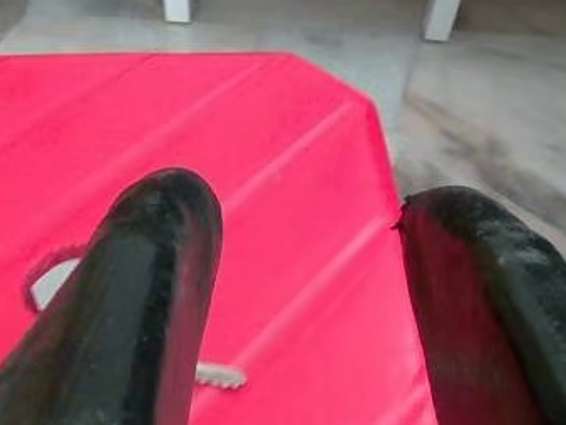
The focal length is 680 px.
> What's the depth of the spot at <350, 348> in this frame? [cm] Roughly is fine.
Maybe 22 cm.
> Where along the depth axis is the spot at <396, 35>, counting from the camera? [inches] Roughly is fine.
It's about 40 in away.
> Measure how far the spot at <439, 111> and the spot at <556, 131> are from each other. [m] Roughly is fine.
Around 0.16 m, point to point.
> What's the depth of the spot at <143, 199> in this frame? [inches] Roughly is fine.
3 in from the camera.
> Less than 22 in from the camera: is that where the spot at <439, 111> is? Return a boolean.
false
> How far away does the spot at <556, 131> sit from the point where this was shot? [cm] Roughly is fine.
92 cm from the camera.
